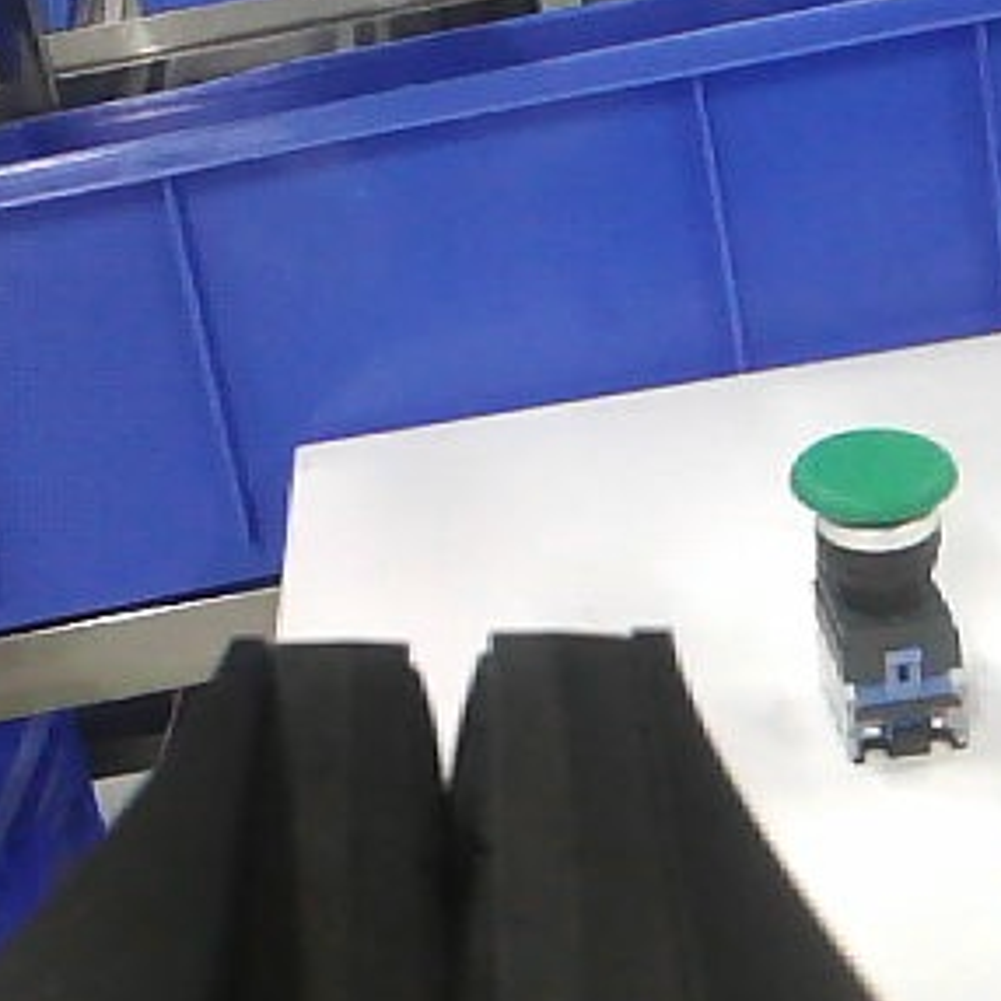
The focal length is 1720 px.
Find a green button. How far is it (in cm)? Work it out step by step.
Location: (880, 477)
Endpoints: (792, 479), (957, 479)
Span in pixels = 957 - 792 = 165 px
Real span ~ 3.7 cm
Distance from the camera = focal length * real span / span in pixels = 1720 * 3.7 / 165 = 38.6 cm
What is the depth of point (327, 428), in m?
0.624
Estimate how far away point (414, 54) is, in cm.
92.3
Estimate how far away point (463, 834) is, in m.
0.093
